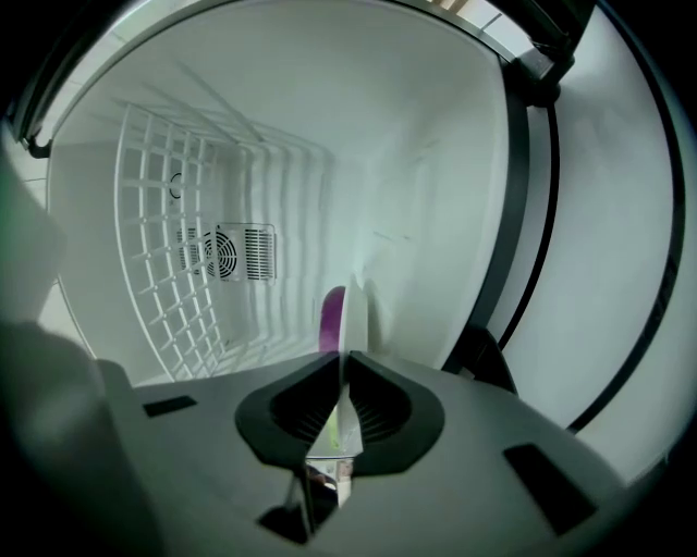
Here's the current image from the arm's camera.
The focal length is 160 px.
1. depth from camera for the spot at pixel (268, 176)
Roughly 8.4 inches.
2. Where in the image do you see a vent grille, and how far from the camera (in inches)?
(227, 252), 9.3 inches
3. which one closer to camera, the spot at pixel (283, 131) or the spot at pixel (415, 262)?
The spot at pixel (415, 262).
